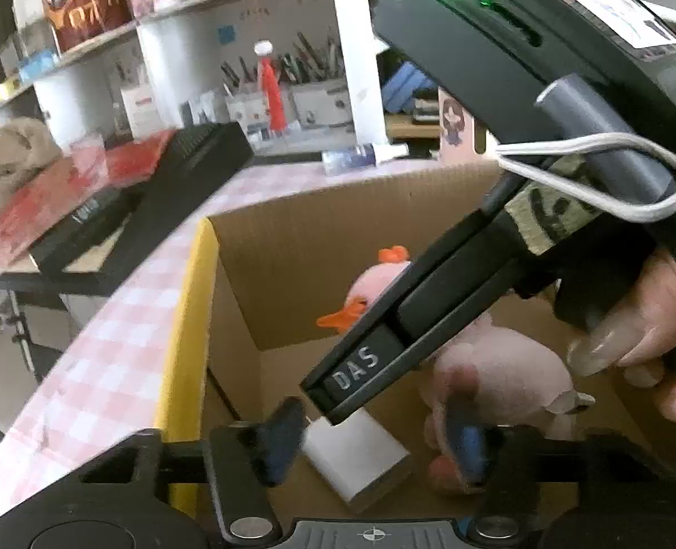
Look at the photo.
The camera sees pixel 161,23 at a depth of 63.6 cm.
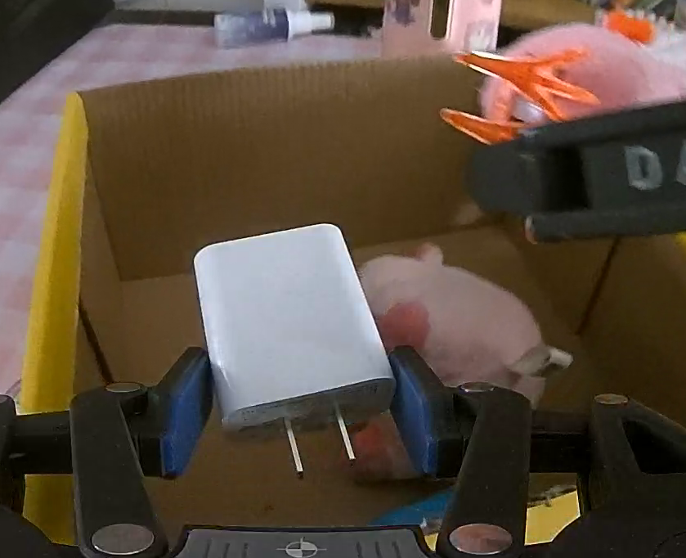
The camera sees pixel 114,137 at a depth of 25.5 cm.
